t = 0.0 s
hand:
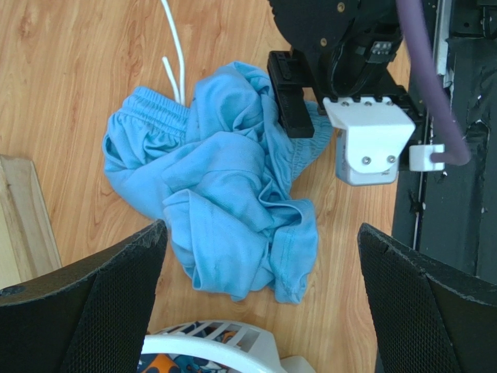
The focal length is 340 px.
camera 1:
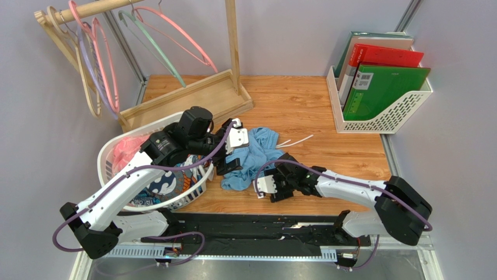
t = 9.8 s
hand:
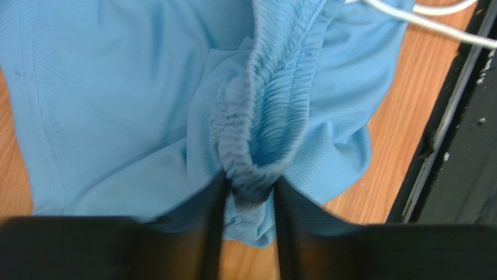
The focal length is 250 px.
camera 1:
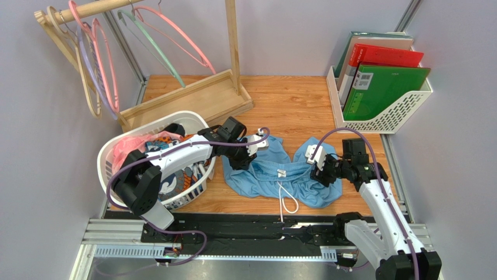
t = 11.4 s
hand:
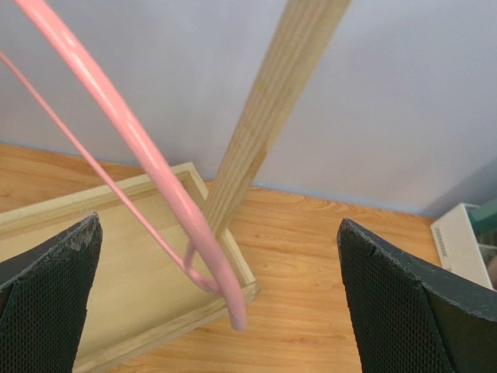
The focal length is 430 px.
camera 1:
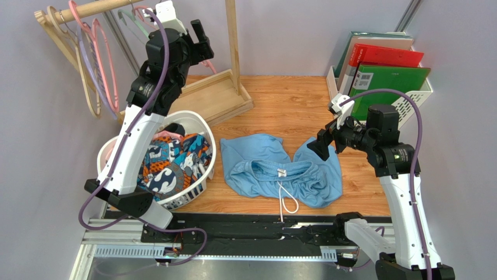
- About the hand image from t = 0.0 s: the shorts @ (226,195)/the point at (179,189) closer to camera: The shorts @ (226,195)
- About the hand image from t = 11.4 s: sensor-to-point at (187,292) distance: 24.8 in
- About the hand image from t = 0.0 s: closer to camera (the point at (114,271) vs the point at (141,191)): The point at (114,271)
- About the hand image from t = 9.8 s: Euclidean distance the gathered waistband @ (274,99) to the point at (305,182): 2.5 in
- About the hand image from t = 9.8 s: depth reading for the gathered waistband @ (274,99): 6.5 in
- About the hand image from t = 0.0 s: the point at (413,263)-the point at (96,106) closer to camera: The point at (413,263)
